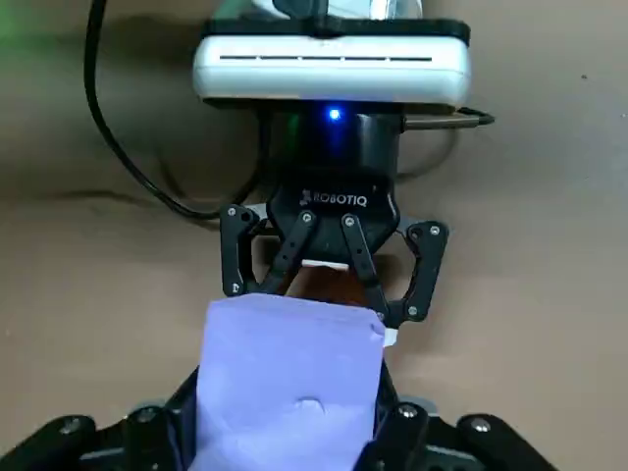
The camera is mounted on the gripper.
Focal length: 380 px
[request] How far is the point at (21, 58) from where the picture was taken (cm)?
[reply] 36.0 centimetres
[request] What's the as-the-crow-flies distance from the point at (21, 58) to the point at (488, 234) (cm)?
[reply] 44.6 centimetres
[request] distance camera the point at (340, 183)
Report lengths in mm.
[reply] 197 millimetres
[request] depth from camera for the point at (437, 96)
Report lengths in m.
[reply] 0.144 metres
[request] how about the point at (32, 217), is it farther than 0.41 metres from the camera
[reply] no
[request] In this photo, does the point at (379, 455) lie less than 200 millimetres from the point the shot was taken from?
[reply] yes
